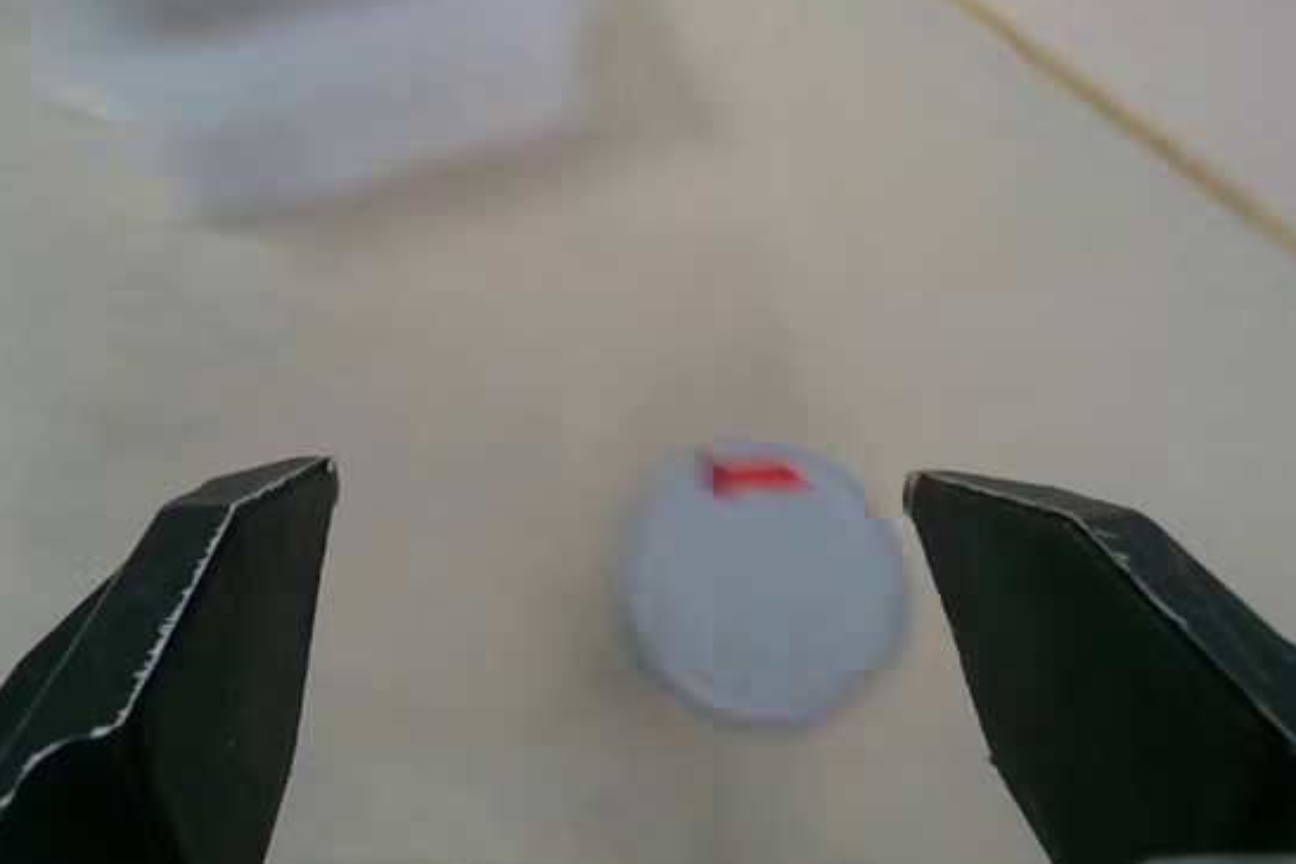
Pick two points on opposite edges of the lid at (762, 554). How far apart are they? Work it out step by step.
Physical size ≈ 5.1 cm
Edge pixels: (762, 443), (762, 723)
Apparent size = 723 - 443 = 280 px
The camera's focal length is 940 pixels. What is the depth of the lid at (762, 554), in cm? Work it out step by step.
Distance from the camera = focal length × physical size / apparent size = 940 × 5.1 / 280 = 17.1 cm
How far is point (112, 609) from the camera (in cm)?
6.5
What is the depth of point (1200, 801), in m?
0.06
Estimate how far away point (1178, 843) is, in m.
0.06
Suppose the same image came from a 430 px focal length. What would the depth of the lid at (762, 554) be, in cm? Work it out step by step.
Distance from the camera = focal length × physical size / apparent size = 430 × 5.1 / 280 = 7.8 cm
